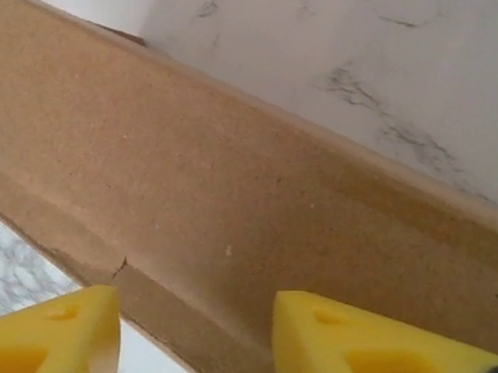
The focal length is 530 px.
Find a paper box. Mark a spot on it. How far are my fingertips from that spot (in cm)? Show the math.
Where the fingertips would meet: at (198, 314), depth ≈ 9.3 cm
Paper box: at (168, 173), depth ≈ 11.4 cm
Ahead = object depth − fingertip depth = 11.4 − 9.3 = 2.1 cm
Right of the fingertips ≈ -0.6 cm
Down from the fingertips ≈ -2.2 cm
Total distance = √(ahead² + right² + down²) = √(2.1² + (-0.6)² + (-2.2)²) = 3.1 cm
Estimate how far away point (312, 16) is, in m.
0.266
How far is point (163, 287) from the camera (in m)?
0.110
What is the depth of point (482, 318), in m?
0.083
